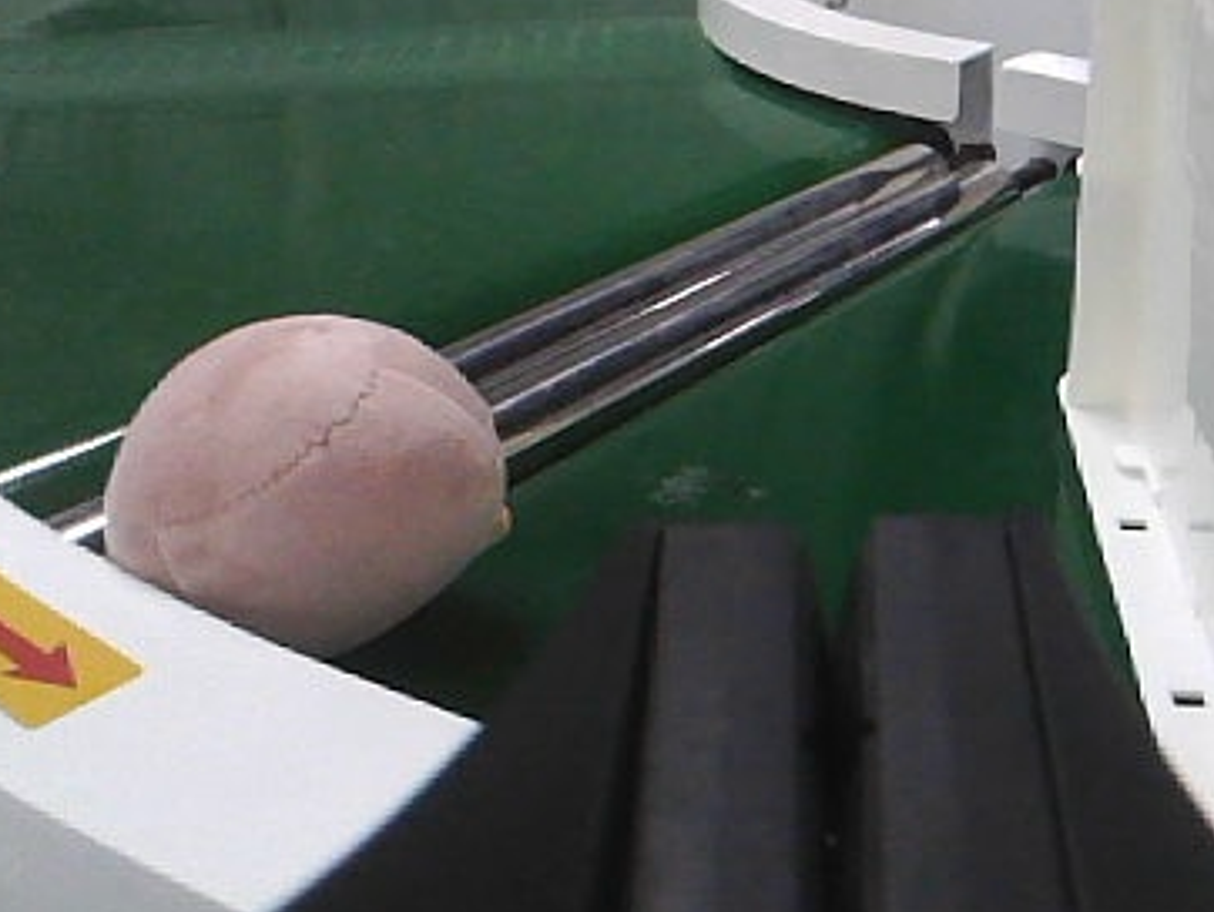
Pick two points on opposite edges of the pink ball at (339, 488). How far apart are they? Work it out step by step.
Real size ≈ 8.3 cm
Edges: (151, 394), (475, 556)
Size in pixels = √((475 − 151)² + (556 − 394)²) = 362 px
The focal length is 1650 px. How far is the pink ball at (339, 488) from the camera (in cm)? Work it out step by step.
Distance from the camera = focal length × real size / size in pixels = 1650 × 8.3 / 362 = 37.8 cm
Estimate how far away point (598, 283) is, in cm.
61.8
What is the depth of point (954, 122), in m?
0.778
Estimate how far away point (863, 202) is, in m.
0.705
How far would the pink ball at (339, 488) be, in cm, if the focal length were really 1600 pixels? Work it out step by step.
Distance from the camera = focal length × real size / size in pixels = 1600 × 8.3 / 362 = 36.7 cm
